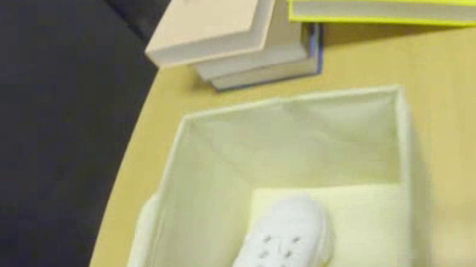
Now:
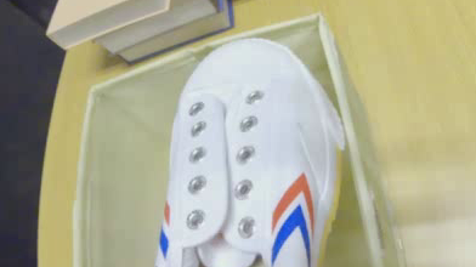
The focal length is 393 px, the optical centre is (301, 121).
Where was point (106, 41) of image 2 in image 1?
[200, 67]
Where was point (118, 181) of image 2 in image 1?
[191, 203]
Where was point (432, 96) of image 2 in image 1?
out of view
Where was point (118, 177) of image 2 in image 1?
[192, 200]
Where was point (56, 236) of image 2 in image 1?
[117, 235]
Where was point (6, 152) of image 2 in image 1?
[83, 147]
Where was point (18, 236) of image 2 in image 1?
[76, 226]
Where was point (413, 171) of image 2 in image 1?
[463, 232]
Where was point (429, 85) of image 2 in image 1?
out of view
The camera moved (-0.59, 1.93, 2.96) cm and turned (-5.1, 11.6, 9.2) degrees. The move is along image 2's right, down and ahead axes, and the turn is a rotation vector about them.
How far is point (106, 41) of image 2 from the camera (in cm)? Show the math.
In image 1: (200, 67)
Lens distortion: too large to triangulate
Depth ≈ 43.4 cm
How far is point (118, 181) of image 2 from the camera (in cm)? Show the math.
In image 1: (191, 203)
Lens distortion: too large to triangulate
Depth ≈ 26.7 cm
